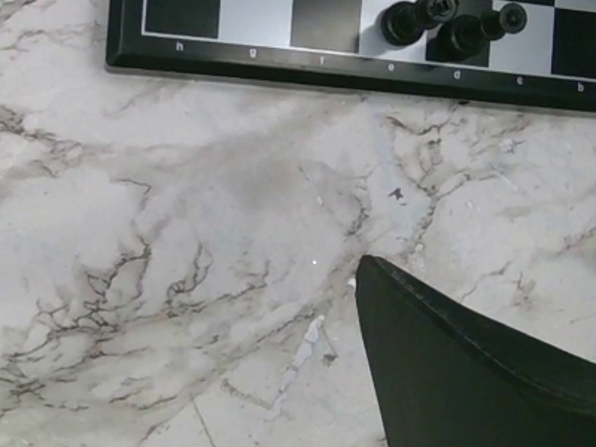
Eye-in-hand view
Give me the range from the camera to the point at (157, 392). No need to be exact. Tell me briefly. -> Around 289 millimetres.
If I'm looking through this camera, how far away is the point at (282, 295)? No need to be exact. Tell me briefly. -> It's roughly 304 millimetres from the lens.
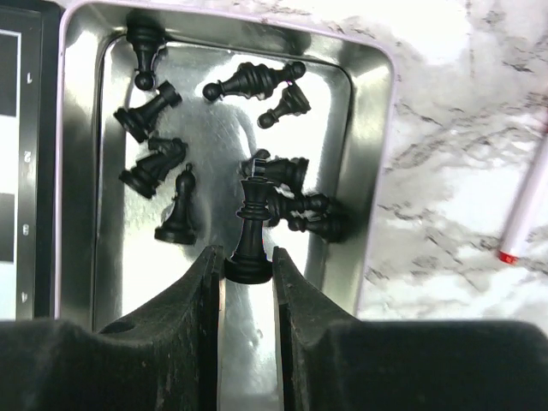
Give me the range from the camera to the point at (121, 217). No need to be exact. Tell me briefly. -> Around 175 millimetres.
If I'm looking through this camera, how far away is the point at (355, 31)? No need to be exact. Tell me briefly. -> It's roughly 176 millimetres from the lens.
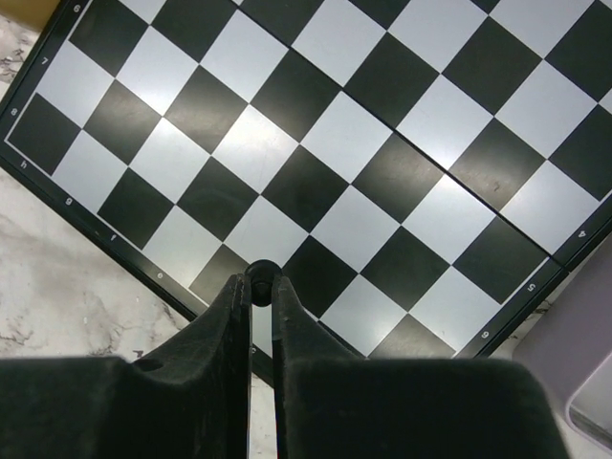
Give me the range from the camera to the point at (583, 247). No need to be exact. Tell me briefly. -> Around 202 millimetres.
If I'm looking through this camera, how far away is the point at (385, 75)? No need to be exact. Tell me briefly. -> It's roughly 196 millimetres from the lens.
